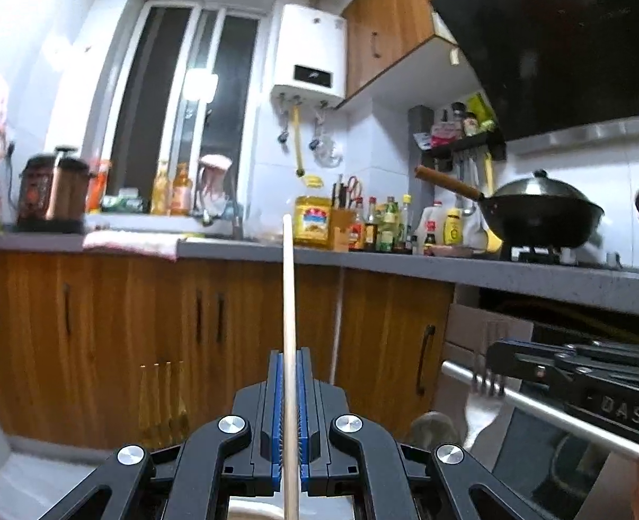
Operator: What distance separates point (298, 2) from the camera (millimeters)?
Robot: Around 1474mm
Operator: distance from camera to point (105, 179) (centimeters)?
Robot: Around 129.2cm
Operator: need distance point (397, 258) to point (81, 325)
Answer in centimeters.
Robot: Around 86.9cm
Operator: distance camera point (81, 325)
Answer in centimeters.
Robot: Around 73.6cm
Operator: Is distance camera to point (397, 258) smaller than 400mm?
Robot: No
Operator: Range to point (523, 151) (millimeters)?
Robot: Around 940mm
